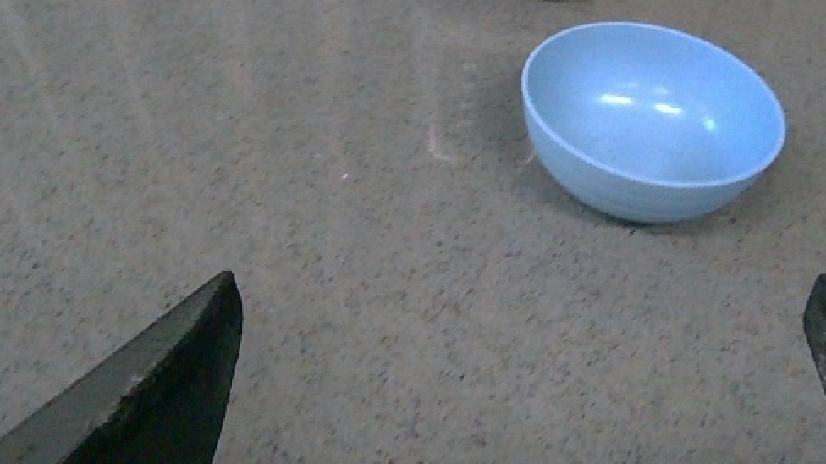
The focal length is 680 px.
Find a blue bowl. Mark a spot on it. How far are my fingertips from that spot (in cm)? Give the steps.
Where the fingertips would meet: at (512, 298), depth: about 10.2 cm
Blue bowl: at (647, 119), depth: about 40.3 cm
Forward = object depth - fingertip depth = 40.3 - 10.2 = 30.1 cm
Right of the fingertips: about 10.7 cm
Down from the fingertips: about -4.3 cm
Straight-line distance = sqrt(forward^2 + right^2 + down^2) = sqrt(30.1^2 + 10.7^2 + (-4.3)^2) = 32.2 cm
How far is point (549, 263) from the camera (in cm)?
33.0
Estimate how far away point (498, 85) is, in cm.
43.9
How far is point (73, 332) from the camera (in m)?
0.285
